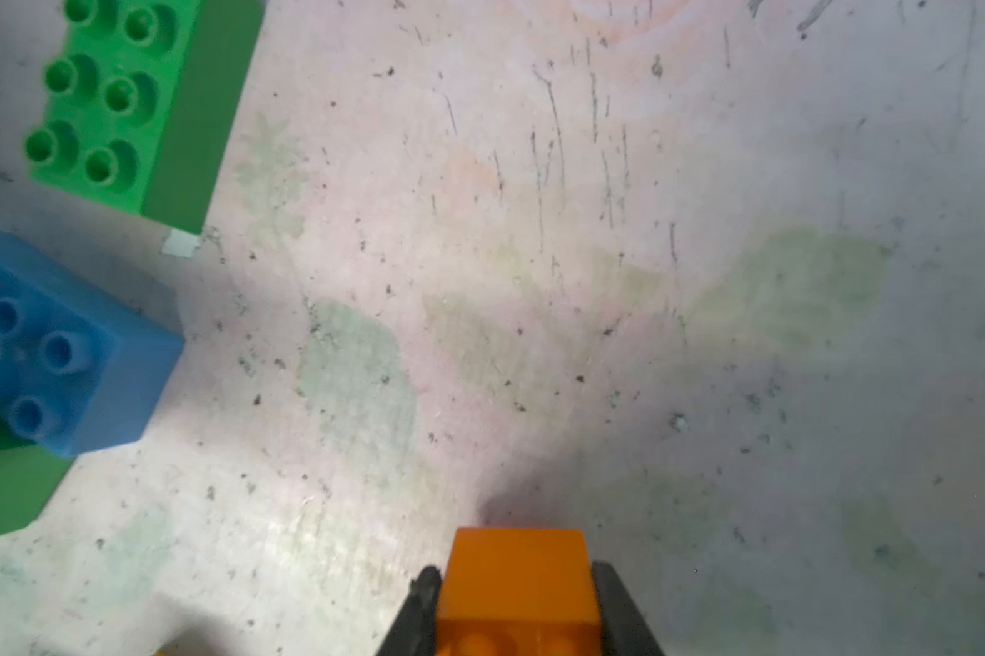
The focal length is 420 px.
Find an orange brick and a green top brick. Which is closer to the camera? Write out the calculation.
Orange brick: at (520, 613), depth: about 7.5 cm
Green top brick: at (148, 72), depth: about 10.5 cm
Comparison: 7.5 < 10.5
Answer: orange brick
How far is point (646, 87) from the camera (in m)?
0.12
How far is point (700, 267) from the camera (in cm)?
11.2
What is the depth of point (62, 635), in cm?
12.5
